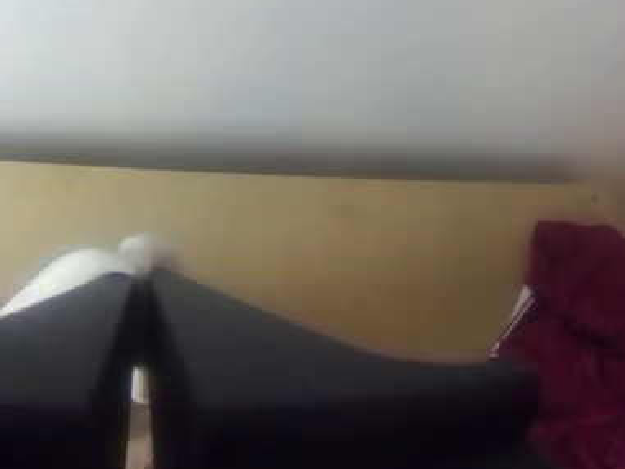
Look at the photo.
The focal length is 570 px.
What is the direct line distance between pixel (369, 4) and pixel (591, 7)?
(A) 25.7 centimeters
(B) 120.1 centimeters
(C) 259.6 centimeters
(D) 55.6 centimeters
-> (A) 25.7 centimeters
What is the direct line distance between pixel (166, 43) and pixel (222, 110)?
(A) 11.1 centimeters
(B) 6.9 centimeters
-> (A) 11.1 centimeters
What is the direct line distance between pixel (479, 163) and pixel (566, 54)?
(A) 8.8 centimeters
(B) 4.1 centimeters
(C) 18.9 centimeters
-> (C) 18.9 centimeters
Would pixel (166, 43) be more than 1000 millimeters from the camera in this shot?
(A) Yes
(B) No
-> (B) No
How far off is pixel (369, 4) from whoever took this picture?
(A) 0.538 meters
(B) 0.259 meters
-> (A) 0.538 meters
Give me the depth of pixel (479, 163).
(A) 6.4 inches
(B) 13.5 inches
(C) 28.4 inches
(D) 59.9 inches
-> (C) 28.4 inches
